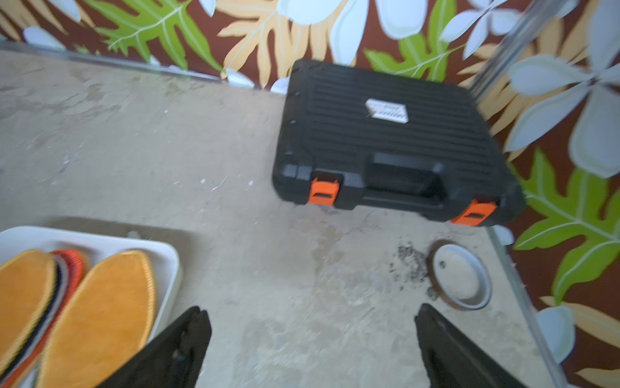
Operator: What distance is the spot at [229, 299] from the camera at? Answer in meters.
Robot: 0.262
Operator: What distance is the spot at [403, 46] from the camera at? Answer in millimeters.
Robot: 429
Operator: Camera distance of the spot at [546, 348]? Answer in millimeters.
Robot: 298
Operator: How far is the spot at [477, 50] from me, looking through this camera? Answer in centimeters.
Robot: 44.4
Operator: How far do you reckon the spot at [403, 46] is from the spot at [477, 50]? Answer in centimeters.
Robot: 15.9
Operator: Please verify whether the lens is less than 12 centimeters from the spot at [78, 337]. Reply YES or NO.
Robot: NO
